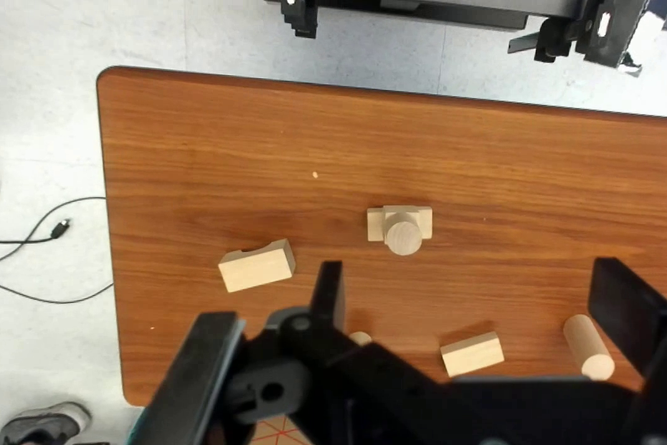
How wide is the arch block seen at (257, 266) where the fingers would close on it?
~1.4 in
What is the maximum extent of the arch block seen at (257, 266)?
~2.7 in
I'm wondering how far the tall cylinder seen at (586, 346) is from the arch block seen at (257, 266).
~14.1 in
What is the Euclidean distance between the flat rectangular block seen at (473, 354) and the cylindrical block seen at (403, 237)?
~8.0 in
